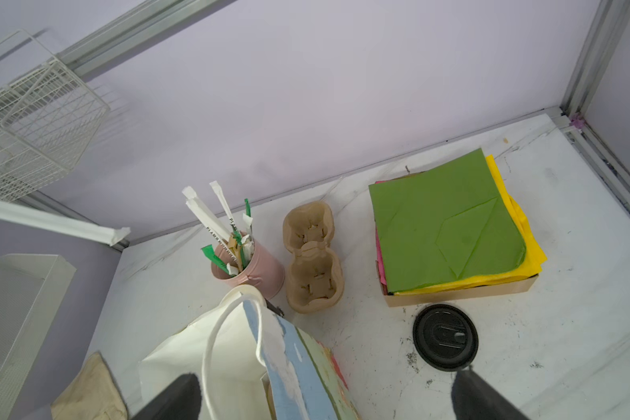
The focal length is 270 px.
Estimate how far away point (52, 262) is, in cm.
56.9
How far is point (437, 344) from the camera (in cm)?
38.9
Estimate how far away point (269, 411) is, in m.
0.393
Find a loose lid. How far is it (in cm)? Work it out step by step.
Position in the image: (446, 336)
Endpoints: (413, 337), (477, 337)
Size in pixels = 477 - 413 = 64 px
Actual size ≈ 8.9 cm
Distance from the camera = focal length * actual size / size in pixels = 270 * 8.9 / 64 = 37.5 cm
